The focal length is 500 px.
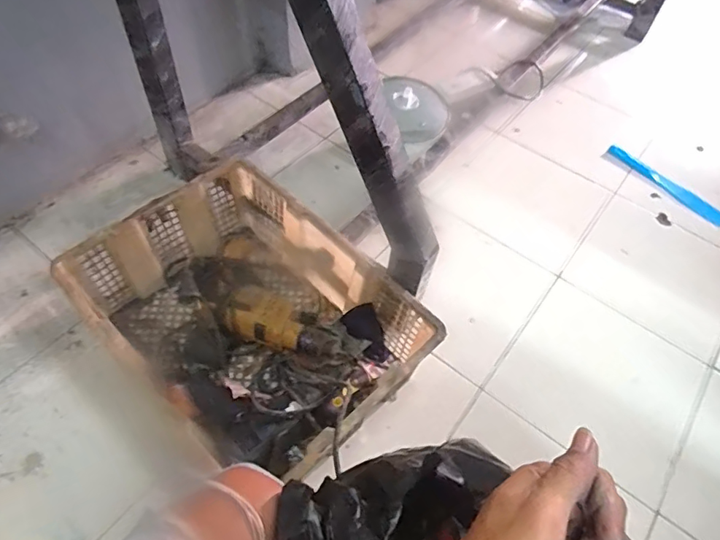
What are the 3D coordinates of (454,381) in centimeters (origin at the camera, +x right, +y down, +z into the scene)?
(15.7, 18.4, 82.2)

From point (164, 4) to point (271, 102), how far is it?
358 mm

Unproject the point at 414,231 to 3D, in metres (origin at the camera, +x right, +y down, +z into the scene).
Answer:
(0.075, -0.053, 0.685)

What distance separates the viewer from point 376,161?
0.62m

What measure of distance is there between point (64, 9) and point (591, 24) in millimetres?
1348

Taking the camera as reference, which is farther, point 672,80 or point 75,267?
point 672,80

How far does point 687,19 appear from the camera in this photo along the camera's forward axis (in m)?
1.61

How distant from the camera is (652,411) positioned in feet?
2.62

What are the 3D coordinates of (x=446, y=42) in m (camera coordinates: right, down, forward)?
(0.256, -0.676, 1.479)

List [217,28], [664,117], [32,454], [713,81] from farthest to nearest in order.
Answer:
[713,81]
[664,117]
[217,28]
[32,454]

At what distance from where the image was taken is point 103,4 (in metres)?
0.67

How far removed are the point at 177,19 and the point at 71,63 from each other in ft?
0.87

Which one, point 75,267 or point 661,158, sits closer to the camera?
point 75,267

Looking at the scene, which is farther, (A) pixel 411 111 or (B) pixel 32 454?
(A) pixel 411 111

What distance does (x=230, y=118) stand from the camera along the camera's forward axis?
114.4 cm

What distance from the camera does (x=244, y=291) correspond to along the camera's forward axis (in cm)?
79.7

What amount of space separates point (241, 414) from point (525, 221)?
2.307 feet

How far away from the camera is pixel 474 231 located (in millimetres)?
1050

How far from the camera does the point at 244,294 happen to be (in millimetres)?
794

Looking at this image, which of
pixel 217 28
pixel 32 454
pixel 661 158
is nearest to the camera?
pixel 32 454

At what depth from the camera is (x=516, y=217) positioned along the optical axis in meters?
1.07

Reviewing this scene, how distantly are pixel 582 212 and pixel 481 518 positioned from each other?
0.90m

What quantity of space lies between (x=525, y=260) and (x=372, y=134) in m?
0.53
